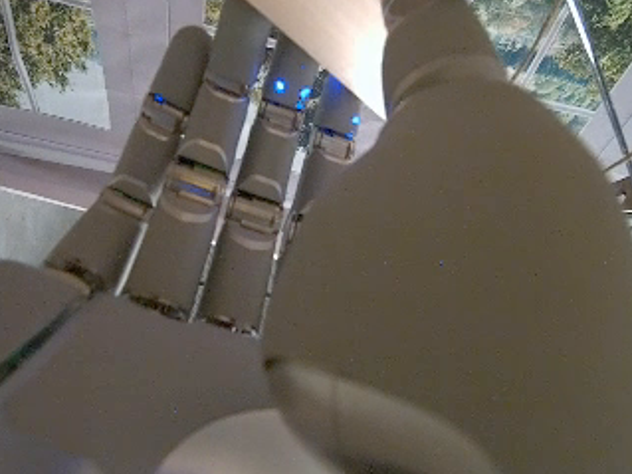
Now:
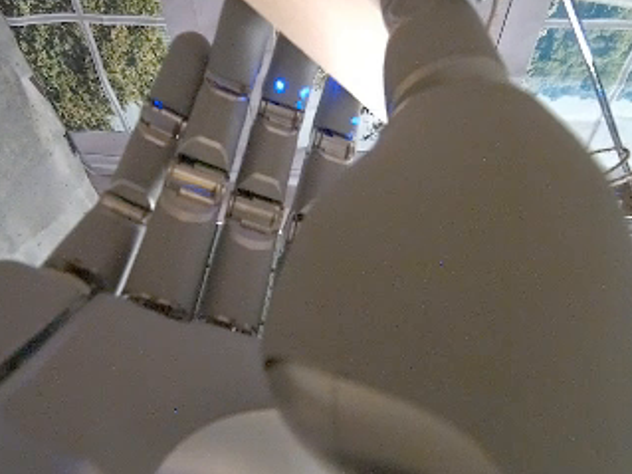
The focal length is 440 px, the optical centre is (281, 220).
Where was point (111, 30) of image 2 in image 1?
[32, 3]
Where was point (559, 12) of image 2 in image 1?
hidden
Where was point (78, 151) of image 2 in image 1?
out of view
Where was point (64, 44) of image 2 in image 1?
out of view
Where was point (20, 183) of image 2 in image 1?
out of view
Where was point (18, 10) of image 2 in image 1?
out of view
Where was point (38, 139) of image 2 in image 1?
out of view
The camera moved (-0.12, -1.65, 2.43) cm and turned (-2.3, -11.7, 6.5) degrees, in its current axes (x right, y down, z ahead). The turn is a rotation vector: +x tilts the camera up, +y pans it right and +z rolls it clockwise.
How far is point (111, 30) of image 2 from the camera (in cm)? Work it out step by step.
In image 1: (32, 3)
Lens distortion: small, but non-square pixels can throw off triangulation
Depth by eye: about 63.6 cm
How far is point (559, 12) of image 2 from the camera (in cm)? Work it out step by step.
In image 1: hidden, so can't triangulate
Depth by eye: about 52.4 cm
